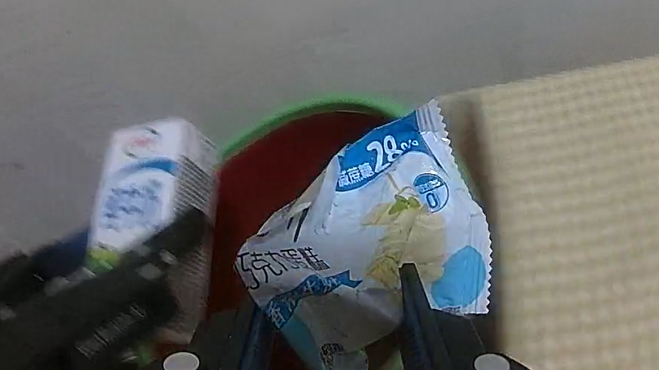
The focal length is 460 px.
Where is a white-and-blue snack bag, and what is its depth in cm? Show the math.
Location: (391, 203)
Edges: (279, 329), (468, 191)
Span in pixels = √((468 − 279)² + (329 − 191)²) = 234 px
Real span ≈ 5.8 cm
Distance from the camera = focal length × real span ÷ span in pixels = 460 × 5.8 ÷ 234 = 11.4 cm
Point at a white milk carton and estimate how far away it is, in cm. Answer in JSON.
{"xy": [161, 165], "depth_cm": 21.8}
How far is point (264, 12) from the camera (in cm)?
43.9
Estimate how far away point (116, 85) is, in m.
0.438
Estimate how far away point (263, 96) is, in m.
0.506
